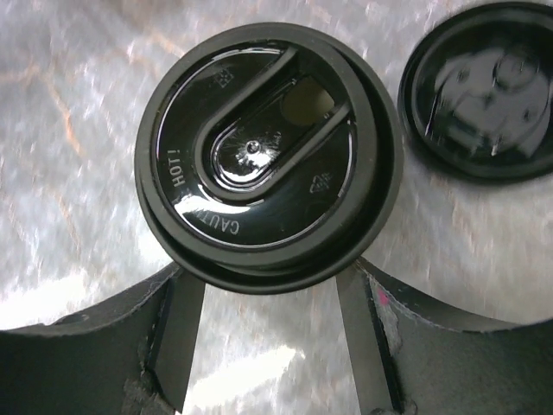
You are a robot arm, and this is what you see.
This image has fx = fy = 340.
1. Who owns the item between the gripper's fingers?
Can't tell from the photo
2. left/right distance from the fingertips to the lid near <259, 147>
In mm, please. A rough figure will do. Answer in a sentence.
The TCP must translate sideways to align with the lid near <259, 147>, by 3 mm to the left.
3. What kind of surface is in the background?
A shiny gray marble-look surface
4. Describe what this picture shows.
A gripper's two dark fingers are at a black plastic cup lid seen from above, with another round black lid-like item at the right on a glossy gray marbled surface.
